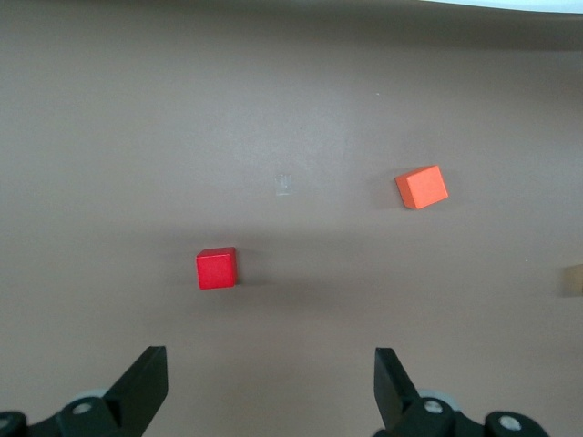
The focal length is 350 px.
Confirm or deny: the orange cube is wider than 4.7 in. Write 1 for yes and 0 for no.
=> 0
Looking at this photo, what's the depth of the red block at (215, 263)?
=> 19.3 in
